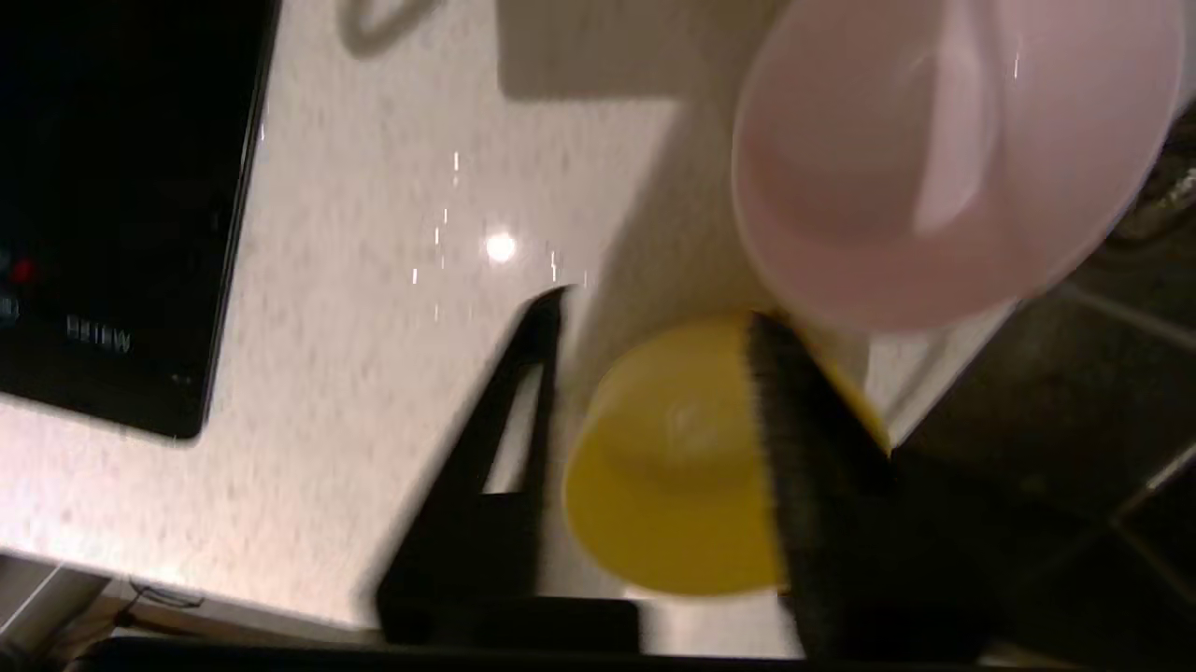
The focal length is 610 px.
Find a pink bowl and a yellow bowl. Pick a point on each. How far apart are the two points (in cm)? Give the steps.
Pink bowl: at (934, 159), depth ≈ 23.4 cm
Yellow bowl: at (673, 468), depth ≈ 27.5 cm
Gap in the image plane ≈ 16.1 cm
Depth gap = 27.5 - 23.4 = 4.1 cm
Straight-line distance = sqrt(gap in the image plane^2 + depth gap^2) = sqrt(16.1^2 + 4.1^2) = 16.6 cm
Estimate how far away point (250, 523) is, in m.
0.29
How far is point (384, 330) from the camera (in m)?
0.25
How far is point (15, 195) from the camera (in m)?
0.21
